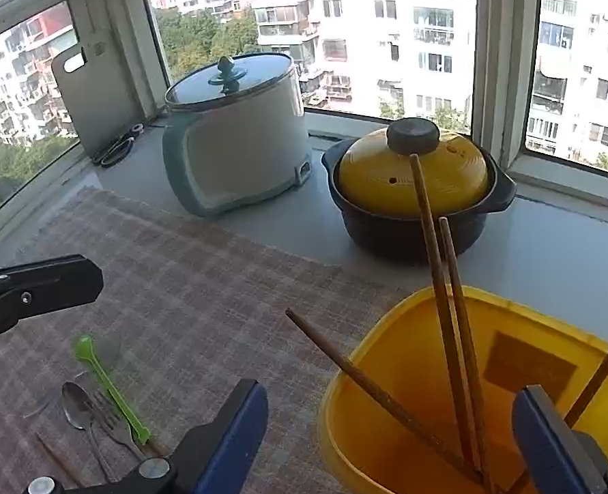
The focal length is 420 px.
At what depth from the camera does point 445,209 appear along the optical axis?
1.135 ft

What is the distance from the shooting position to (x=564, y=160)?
0.450m

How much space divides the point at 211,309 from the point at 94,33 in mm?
644

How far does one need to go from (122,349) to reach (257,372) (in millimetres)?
158

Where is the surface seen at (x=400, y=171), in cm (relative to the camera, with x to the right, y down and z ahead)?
(8.4, -6.7, 36.1)

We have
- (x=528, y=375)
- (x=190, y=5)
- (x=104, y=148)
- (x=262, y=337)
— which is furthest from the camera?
(x=104, y=148)

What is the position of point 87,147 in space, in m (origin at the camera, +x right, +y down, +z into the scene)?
(-0.446, -0.202, 0.757)

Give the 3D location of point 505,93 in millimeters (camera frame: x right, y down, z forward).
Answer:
(219, -178, 412)

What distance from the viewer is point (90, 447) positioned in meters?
0.321

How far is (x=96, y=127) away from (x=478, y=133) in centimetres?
70.6

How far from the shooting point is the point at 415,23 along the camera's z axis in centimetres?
46.0

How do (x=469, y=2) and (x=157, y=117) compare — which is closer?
(x=469, y=2)

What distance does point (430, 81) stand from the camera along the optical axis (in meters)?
0.503

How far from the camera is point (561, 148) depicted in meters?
0.444

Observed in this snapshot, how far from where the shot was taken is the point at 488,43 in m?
0.380

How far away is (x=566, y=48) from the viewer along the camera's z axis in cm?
36.2

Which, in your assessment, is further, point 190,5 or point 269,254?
point 190,5

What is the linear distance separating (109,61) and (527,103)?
0.751m

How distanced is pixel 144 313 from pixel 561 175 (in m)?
0.514

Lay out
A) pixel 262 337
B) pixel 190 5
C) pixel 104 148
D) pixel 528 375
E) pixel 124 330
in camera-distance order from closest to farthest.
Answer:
1. pixel 528 375
2. pixel 262 337
3. pixel 124 330
4. pixel 190 5
5. pixel 104 148

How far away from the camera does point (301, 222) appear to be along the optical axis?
0.489 m

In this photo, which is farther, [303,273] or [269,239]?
[269,239]

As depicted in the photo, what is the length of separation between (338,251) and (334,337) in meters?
0.110
